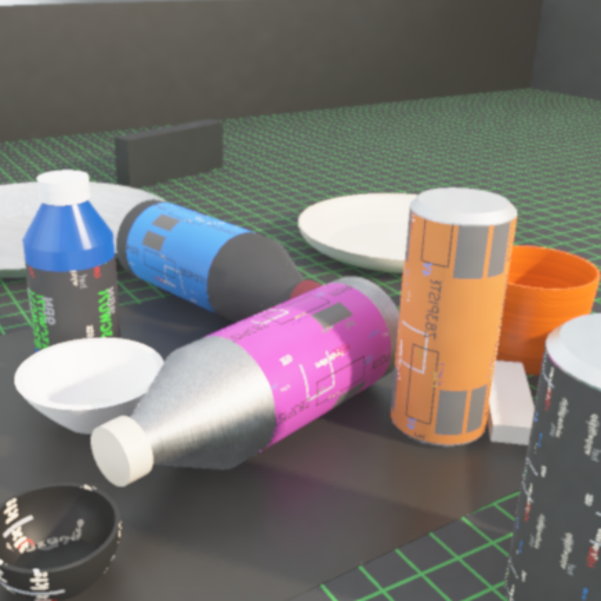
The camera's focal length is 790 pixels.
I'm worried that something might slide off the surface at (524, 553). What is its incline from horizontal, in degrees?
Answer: 90 degrees
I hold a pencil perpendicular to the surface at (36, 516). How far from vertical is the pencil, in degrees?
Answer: 70 degrees
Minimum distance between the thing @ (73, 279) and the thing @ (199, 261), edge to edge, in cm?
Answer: 6.4 cm
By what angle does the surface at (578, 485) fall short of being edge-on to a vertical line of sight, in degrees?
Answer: 0 degrees
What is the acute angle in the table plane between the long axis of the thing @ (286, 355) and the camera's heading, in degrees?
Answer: 40 degrees
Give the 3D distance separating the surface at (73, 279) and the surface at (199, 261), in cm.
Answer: 11.1 cm
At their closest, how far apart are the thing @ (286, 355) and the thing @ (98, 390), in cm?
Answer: 0.6 cm
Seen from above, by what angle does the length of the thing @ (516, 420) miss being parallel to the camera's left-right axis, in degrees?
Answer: 83 degrees
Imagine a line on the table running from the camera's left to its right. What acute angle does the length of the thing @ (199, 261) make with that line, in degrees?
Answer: 44 degrees
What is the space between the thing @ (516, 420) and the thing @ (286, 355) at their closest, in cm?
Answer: 5.3 cm
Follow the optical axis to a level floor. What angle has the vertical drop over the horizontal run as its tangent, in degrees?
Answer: 24 degrees
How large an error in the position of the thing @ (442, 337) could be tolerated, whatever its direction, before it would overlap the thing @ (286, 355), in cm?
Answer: 0.9 cm
